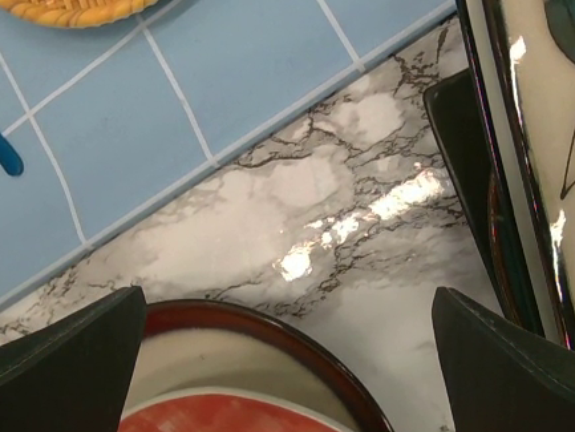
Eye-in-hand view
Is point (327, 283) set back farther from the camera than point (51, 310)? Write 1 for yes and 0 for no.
0
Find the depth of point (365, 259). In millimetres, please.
241
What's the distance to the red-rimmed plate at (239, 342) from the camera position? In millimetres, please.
246
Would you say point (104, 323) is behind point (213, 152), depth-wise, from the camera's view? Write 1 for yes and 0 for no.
0
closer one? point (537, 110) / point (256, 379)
point (537, 110)
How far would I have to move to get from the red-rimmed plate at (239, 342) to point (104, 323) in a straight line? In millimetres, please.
128
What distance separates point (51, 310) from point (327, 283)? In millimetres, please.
158
